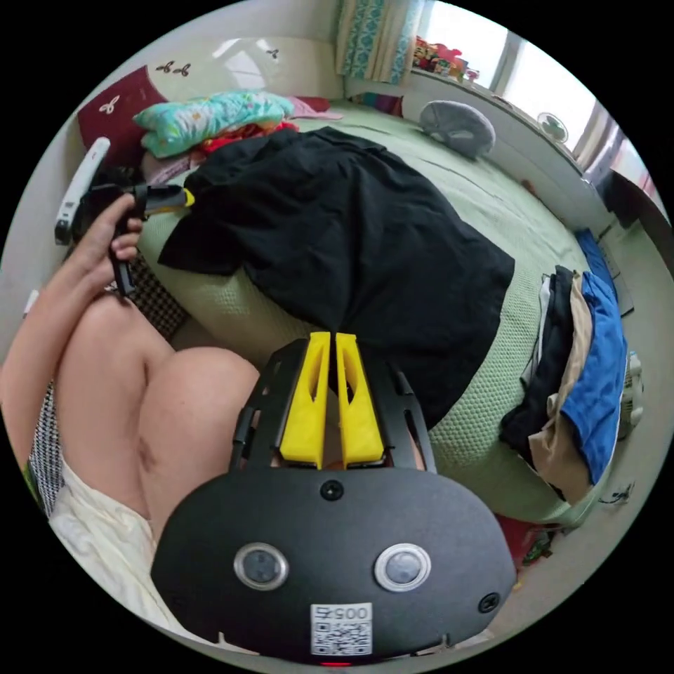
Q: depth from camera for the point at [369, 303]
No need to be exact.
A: Estimated at 20cm.
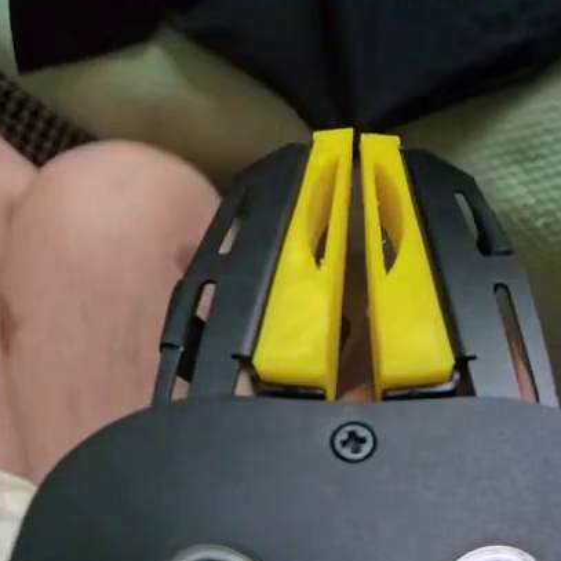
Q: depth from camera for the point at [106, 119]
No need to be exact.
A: Estimated at 29cm.
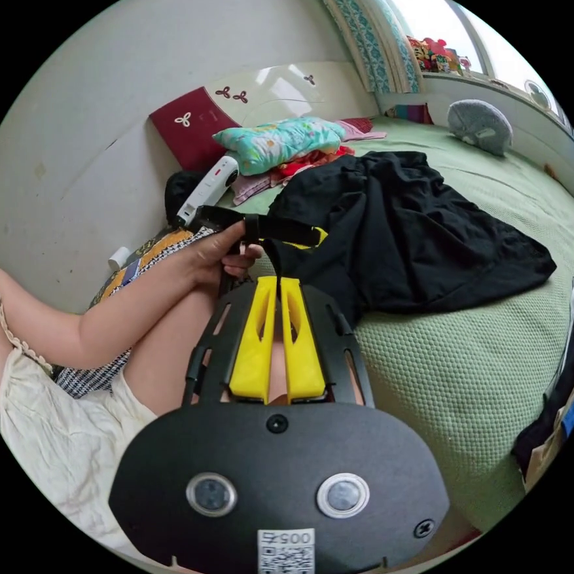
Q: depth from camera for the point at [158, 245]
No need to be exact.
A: Estimated at 60cm.
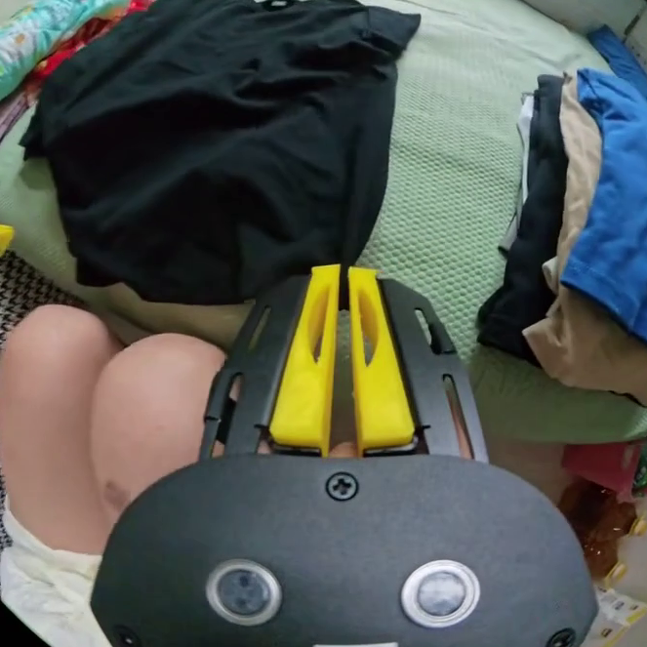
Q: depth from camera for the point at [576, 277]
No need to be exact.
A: Estimated at 11cm.
